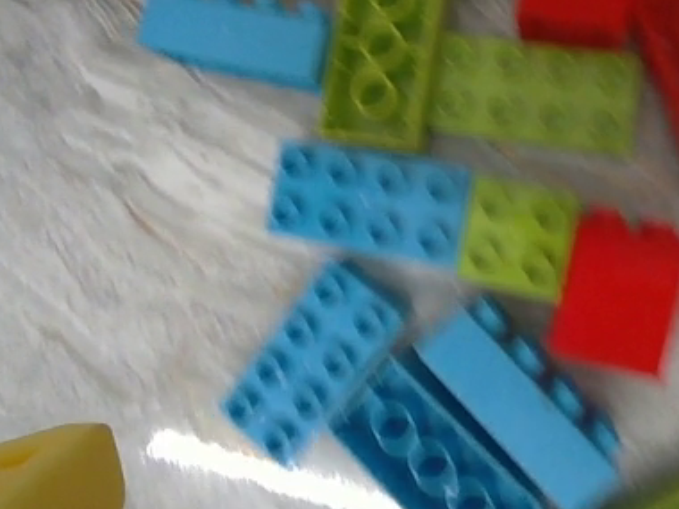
### On the image's horizontal axis, does the blue brick at column 338, row 329 fall left or right of the lime brick at column 565, row 97?
left

### To get the blue brick at column 338, row 329 to the lime brick at column 565, row 97, which way does it have to go in the frame: down or up?
up

